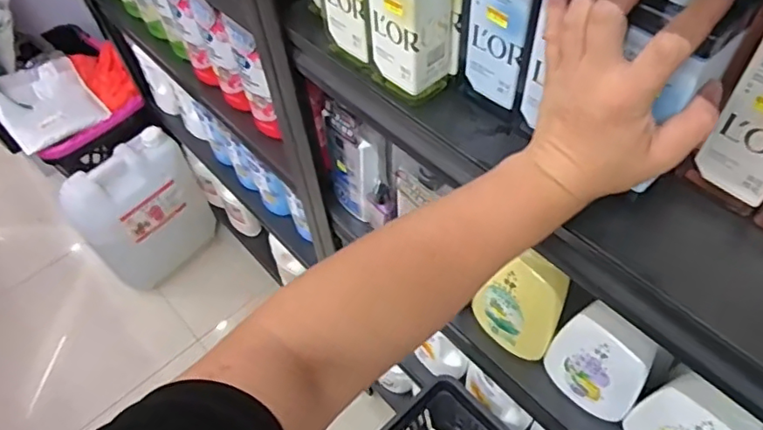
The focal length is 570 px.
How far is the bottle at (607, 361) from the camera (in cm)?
63.9
